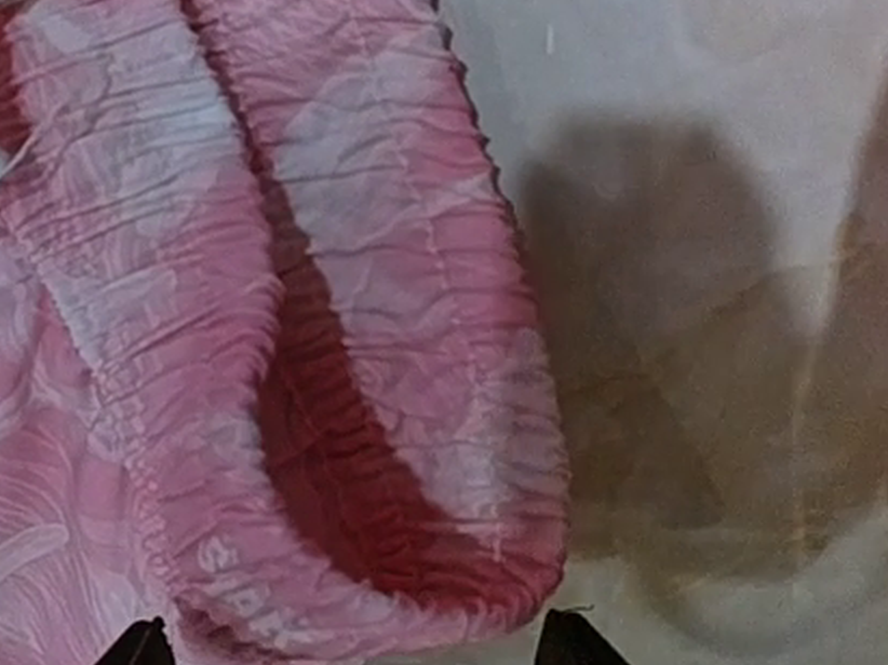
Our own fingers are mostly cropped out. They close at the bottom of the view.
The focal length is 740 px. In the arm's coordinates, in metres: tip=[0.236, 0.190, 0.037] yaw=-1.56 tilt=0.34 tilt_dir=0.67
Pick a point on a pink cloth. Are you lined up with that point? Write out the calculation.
Pink cloth: at (217, 383)
Going straight down, the gripper lands at: (388, 562)
Offset right in the picture ≈ -0.018 m
Offset up in the picture ≈ 0.039 m
Picture right, in the arm's axes = (cos(yaw), sin(yaw)) = (cos(-1.56), sin(-1.56)) = (0.011, -1.000)
Picture up, in the arm's axes = (-sin(yaw), cos(yaw)) = (1.000, 0.011)
Move = offset right × picture right + offset up × picture up = -0.018 × (0.011, -1.000) + 0.039 × (1.000, 0.011) = (0.039, 0.018) m
Target = tip + move = (0.236, 0.190) + (0.039, 0.018) = (0.275, 0.208) m
Distance to move = √(0.039² + 0.018²) = 0.043 m
Lined up (within 0.02 m)? 0.043 ≥ 0.02, so no
